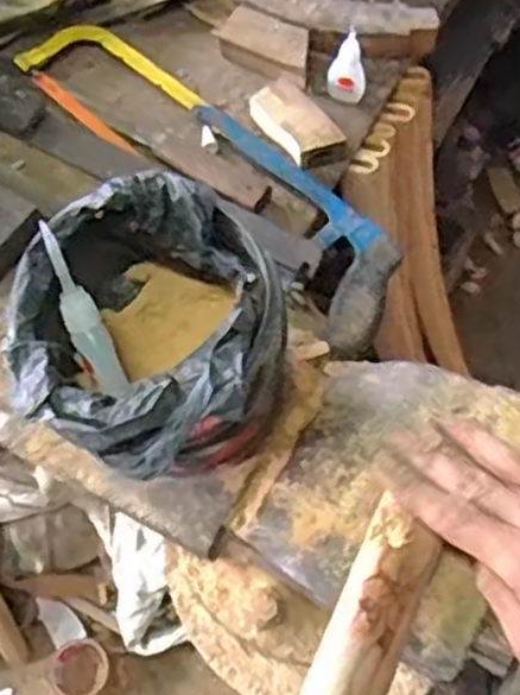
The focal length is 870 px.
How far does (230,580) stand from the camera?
61.4 cm

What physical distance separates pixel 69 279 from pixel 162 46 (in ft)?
1.58

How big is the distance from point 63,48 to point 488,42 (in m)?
0.78

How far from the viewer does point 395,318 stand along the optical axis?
1121 millimetres

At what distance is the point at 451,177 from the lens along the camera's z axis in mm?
1391

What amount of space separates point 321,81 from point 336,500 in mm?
498

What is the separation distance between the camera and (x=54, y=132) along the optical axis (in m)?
0.81

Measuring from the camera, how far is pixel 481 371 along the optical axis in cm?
149.0

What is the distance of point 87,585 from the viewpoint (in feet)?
4.20

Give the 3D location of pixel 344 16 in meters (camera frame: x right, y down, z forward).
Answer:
(0.080, -0.313, 0.813)

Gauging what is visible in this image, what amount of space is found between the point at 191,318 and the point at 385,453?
0.15 metres

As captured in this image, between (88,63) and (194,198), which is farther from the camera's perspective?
(88,63)

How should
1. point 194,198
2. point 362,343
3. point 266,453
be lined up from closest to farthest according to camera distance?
point 194,198, point 266,453, point 362,343

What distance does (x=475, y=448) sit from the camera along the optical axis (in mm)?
414

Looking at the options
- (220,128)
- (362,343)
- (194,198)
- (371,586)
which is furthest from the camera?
(220,128)

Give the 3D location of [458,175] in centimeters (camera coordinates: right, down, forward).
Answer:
(32.3, -28.0, 139.6)

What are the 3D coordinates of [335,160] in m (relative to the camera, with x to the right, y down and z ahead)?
(0.069, -0.171, 0.790)

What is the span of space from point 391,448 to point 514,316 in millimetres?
1201

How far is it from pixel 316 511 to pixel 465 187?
1060 millimetres

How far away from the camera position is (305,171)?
774 mm

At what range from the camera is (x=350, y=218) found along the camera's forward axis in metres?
0.76

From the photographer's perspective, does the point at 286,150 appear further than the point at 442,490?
Yes

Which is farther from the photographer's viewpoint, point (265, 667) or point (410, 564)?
point (265, 667)
